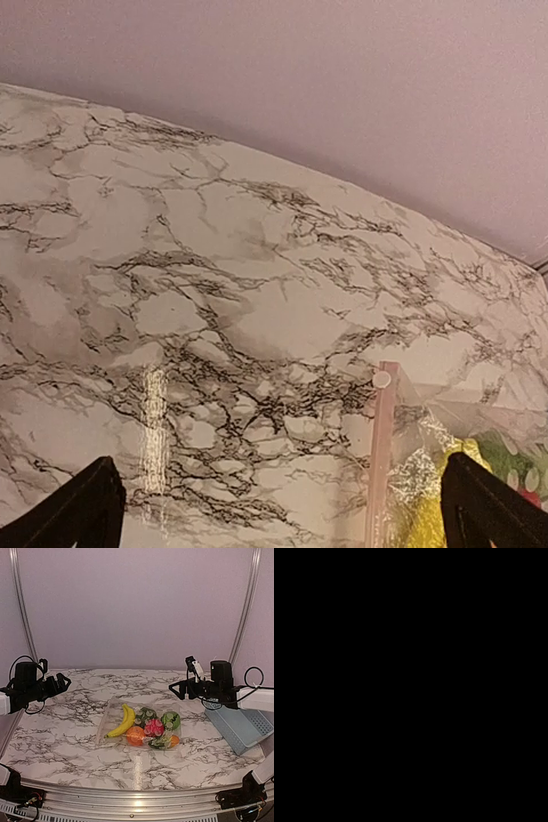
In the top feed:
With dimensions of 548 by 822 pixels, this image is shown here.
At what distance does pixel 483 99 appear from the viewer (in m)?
0.43

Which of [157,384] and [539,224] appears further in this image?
[539,224]

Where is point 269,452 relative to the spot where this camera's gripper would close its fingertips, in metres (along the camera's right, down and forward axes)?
(-0.006, 0.085, 0.187)

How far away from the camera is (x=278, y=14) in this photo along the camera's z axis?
338 millimetres

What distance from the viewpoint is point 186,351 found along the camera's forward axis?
0.959 ft

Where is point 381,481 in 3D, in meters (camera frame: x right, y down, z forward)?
(0.084, 0.161, 0.262)

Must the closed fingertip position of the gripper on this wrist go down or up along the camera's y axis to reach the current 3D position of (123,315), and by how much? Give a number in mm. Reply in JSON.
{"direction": "up", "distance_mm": 23}

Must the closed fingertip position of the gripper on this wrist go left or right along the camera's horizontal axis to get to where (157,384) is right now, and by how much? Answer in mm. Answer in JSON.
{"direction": "left", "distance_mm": 88}

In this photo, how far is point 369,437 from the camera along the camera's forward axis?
12.94 inches

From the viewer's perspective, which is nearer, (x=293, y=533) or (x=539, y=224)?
(x=293, y=533)

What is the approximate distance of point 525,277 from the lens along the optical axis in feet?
2.34

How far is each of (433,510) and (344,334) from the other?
0.19m

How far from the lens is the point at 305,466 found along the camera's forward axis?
286 mm

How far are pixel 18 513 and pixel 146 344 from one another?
0.16 meters

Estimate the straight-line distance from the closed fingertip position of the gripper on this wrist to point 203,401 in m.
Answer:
0.20

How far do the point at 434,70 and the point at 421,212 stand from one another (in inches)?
10.61

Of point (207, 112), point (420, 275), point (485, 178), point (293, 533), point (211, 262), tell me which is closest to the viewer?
point (293, 533)

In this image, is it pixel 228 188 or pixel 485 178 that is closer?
pixel 228 188

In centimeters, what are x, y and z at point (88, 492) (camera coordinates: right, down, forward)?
(-4.5, 5.2, 7.5)

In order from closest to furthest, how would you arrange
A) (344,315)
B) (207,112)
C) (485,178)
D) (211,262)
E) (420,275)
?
(211,262) → (344,315) → (207,112) → (420,275) → (485,178)

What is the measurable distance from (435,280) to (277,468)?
0.35 metres

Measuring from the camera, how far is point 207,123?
445mm

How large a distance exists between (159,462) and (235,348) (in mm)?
114

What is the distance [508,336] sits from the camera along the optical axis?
0.54 m

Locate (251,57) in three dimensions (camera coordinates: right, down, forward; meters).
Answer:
(-0.025, -0.238, 0.379)

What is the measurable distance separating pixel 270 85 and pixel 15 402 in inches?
15.87

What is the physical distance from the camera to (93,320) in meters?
0.27
